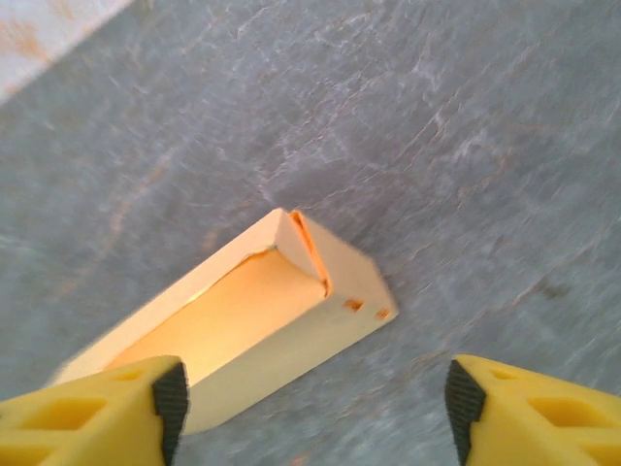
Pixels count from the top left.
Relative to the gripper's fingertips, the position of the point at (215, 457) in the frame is lower.
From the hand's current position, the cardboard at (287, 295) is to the left.
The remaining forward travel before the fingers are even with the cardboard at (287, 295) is 0.056 m.
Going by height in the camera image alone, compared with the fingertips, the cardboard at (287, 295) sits higher.
